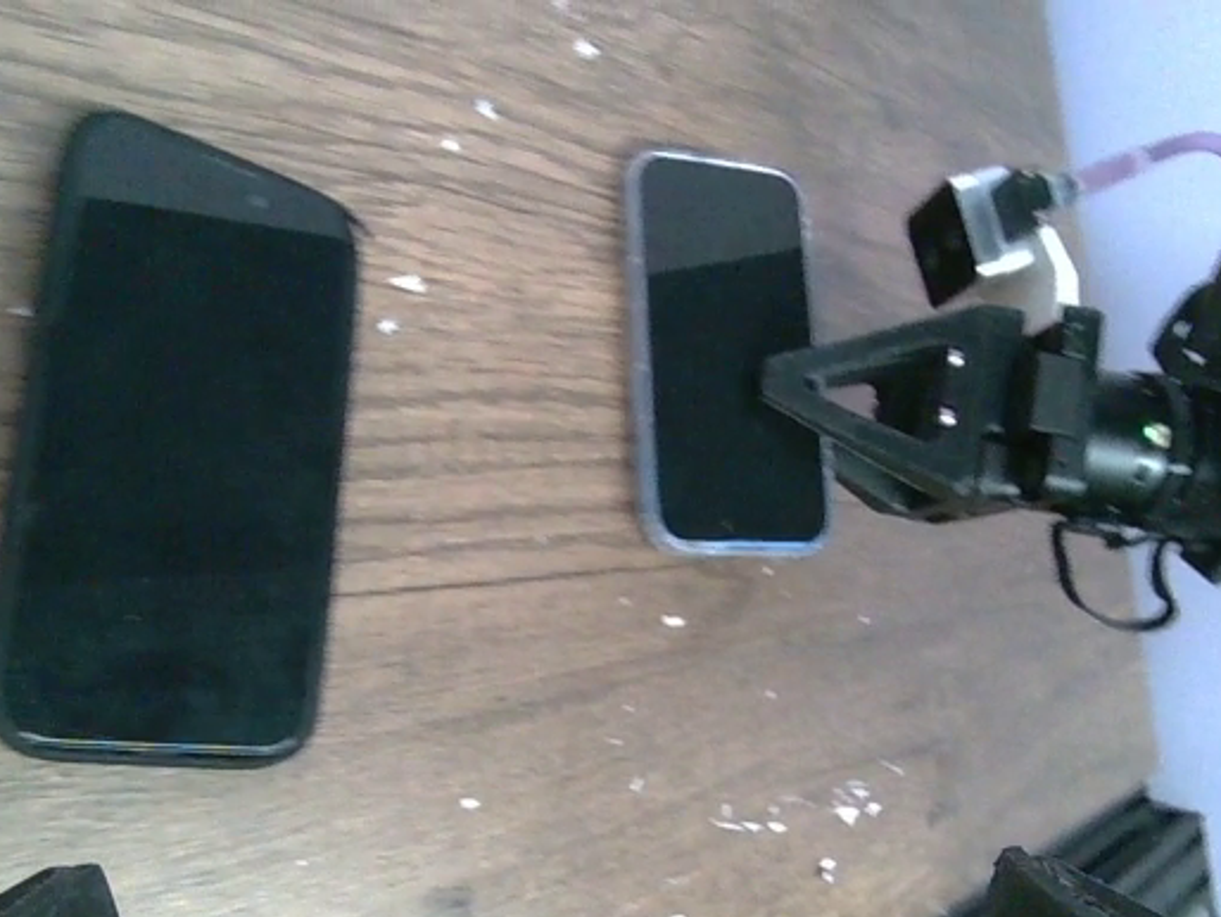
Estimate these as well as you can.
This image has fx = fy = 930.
Give me the longest visible dimension of the bare black phone located at [157, 630]. [centimetres] Answer: 15 centimetres or so.
How wide do my fingers need to spread to hold the bare black phone located at [157, 630]? [centimetres] Answer: Something like 7 centimetres.
